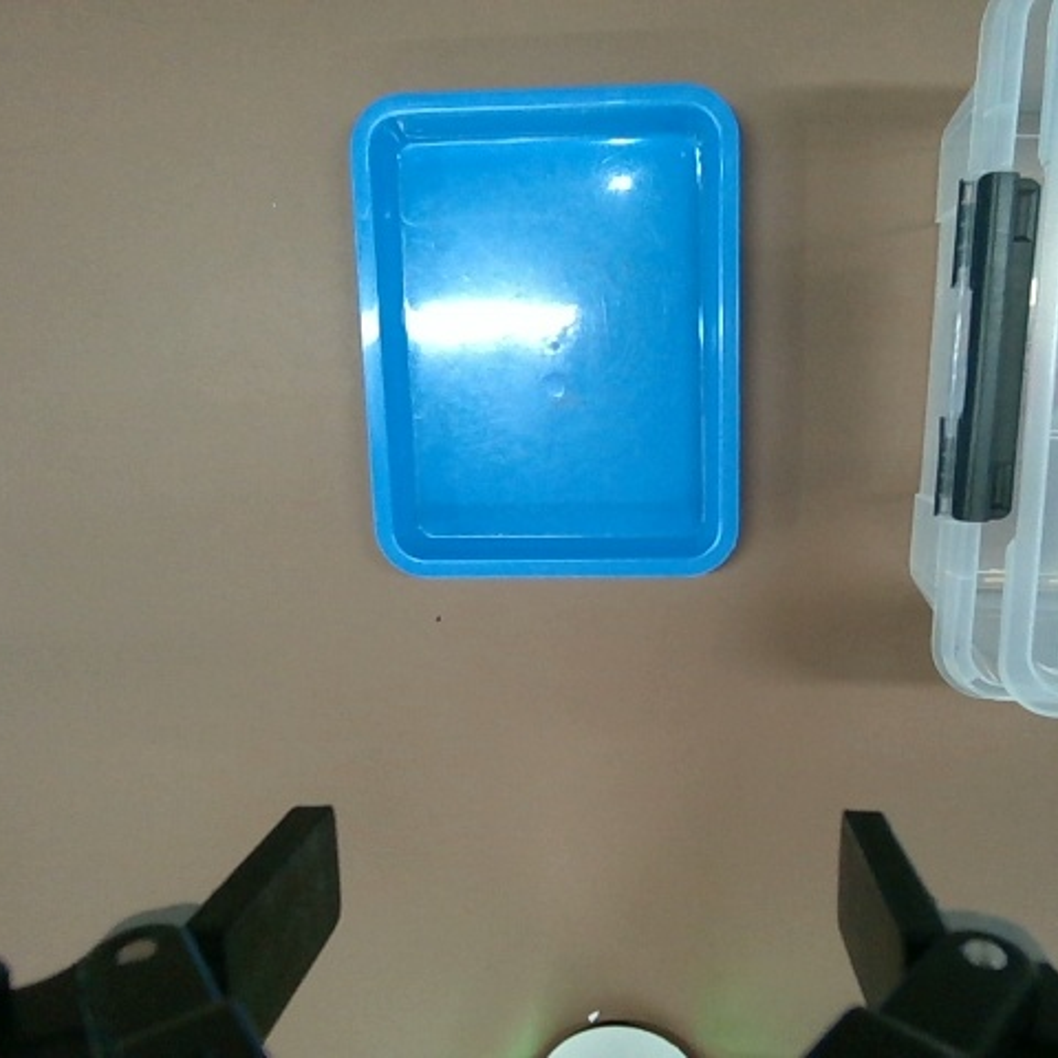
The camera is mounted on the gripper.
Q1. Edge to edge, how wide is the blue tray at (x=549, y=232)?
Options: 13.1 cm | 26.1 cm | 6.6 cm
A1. 26.1 cm

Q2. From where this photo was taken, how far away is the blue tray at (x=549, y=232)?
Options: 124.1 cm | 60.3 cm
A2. 60.3 cm

